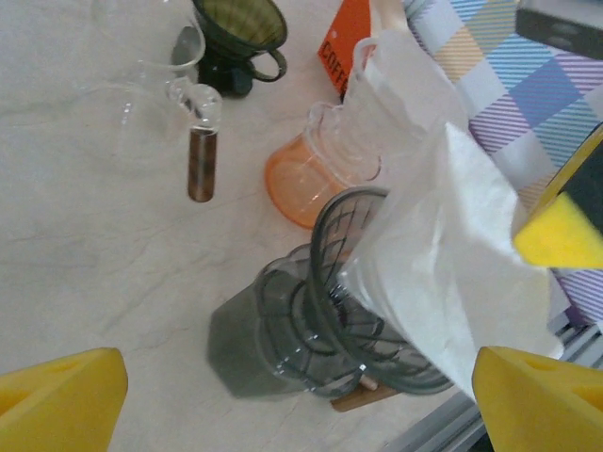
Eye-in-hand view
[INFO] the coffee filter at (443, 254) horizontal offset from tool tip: right: 0.06 m
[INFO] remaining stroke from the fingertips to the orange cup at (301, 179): 0.27 m
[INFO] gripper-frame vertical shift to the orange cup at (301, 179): down: 0.04 m
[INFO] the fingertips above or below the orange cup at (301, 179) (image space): below
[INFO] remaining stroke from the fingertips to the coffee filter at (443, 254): 0.07 m
